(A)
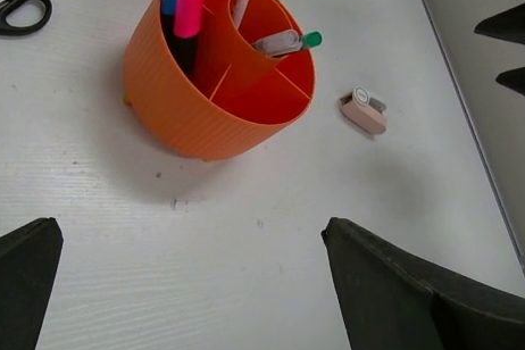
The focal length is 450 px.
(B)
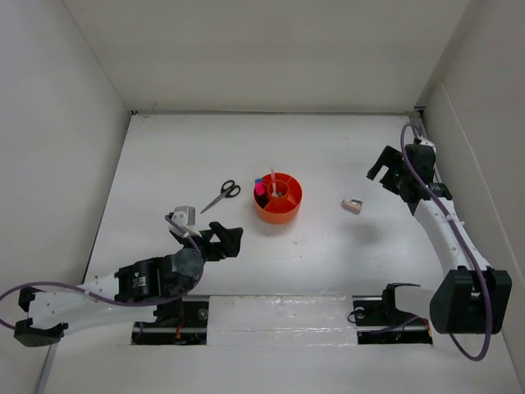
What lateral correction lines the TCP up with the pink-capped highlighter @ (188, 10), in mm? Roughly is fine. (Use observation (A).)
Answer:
8 millimetres to the left
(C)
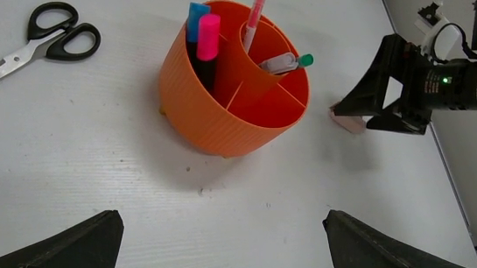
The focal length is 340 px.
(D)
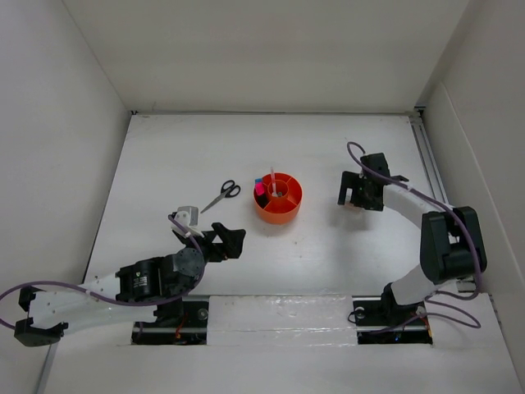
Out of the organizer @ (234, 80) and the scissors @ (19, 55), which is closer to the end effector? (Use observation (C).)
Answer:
the organizer
